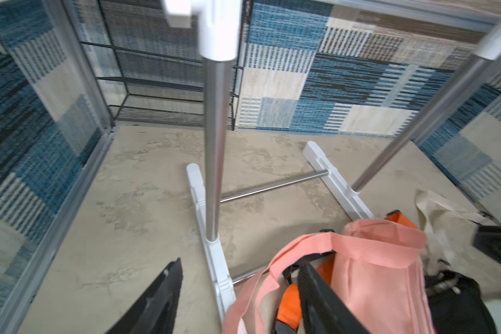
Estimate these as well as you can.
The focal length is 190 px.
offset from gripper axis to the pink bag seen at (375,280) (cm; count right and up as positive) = (22.3, -21.4)
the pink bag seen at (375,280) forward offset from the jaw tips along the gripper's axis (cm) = 13.9
